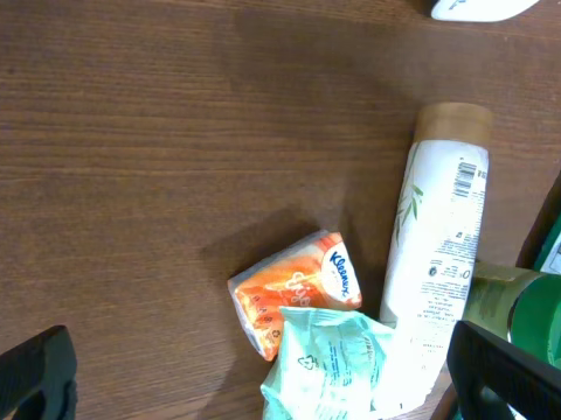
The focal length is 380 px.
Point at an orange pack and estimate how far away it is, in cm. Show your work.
Location: (303, 278)
Opposite edges: (242, 324), (350, 262)
Span in the image = sqrt((350 - 242)**2 + (324 - 262)**2) = 125 px
Real span ~ 7.7 cm
Depth = focal length * real span / span in the image = 380 * 7.7 / 125 = 23.4 cm
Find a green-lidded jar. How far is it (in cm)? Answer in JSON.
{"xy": [552, 313], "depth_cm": 21.7}
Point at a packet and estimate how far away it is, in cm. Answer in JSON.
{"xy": [318, 386], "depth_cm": 21.3}
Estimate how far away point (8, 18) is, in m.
0.20
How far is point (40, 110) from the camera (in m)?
0.21
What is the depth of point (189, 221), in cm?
23.3
